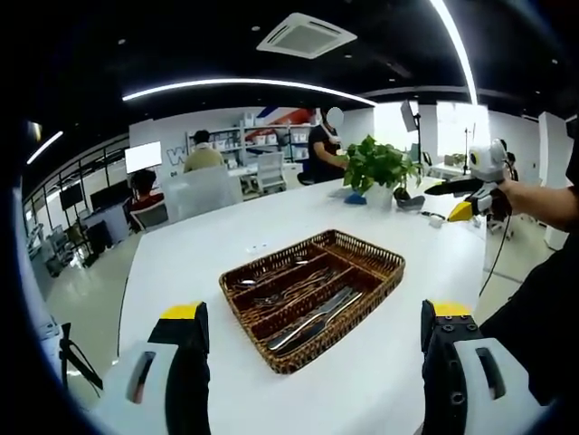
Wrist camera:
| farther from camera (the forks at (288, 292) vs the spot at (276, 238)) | the spot at (276, 238) |
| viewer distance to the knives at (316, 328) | 1.0 feet |
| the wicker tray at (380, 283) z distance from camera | 1.1 feet |
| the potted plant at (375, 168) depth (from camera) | 2.4 feet |
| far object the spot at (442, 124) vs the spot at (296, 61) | the spot at (442, 124) |
